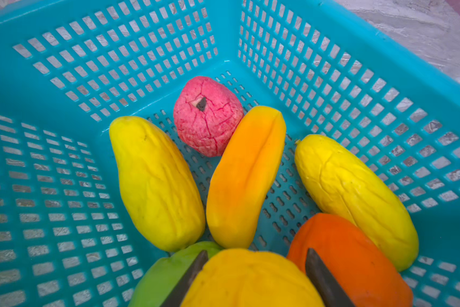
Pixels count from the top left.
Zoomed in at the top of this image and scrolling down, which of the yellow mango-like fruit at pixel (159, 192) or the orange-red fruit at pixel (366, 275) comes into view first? the yellow mango-like fruit
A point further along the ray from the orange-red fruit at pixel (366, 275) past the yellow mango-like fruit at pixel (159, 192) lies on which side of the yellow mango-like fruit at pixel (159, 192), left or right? left
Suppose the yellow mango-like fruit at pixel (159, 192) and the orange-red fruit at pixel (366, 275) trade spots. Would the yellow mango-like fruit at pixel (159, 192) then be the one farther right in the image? yes
